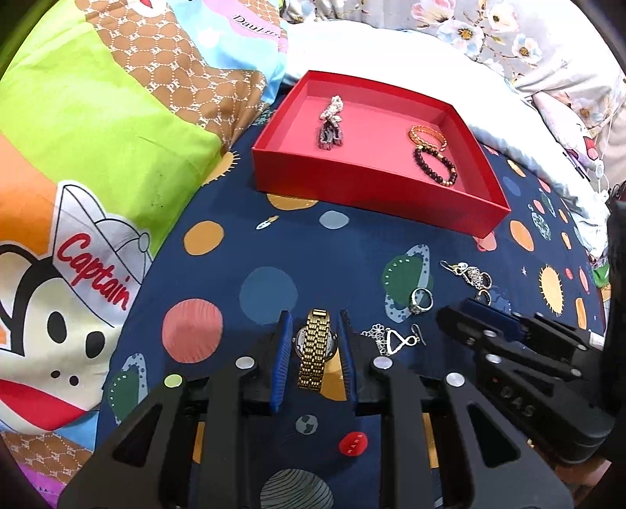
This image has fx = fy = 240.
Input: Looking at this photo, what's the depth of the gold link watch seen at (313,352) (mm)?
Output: 109
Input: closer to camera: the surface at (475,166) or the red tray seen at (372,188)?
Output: red tray seen at (372,188)
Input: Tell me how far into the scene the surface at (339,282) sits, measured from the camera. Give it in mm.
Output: 177
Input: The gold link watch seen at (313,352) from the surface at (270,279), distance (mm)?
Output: 77
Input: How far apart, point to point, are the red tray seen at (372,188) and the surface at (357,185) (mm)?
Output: 13
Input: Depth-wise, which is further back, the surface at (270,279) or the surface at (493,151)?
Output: surface at (493,151)
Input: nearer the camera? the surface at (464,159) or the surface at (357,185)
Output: surface at (357,185)
